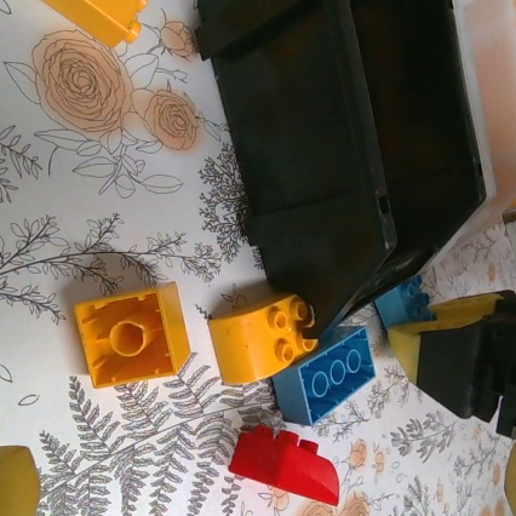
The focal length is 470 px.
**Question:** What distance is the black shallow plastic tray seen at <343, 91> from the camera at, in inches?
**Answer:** about 7.0 inches

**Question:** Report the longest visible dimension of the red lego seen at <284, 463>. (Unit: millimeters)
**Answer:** about 51 millimeters

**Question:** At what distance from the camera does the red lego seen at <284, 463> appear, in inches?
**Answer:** about 8.1 inches

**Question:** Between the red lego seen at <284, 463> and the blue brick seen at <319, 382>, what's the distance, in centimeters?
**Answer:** about 5.3 centimeters

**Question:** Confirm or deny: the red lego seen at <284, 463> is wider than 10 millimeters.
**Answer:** yes

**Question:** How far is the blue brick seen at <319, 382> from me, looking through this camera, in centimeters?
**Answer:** about 24.5 centimeters

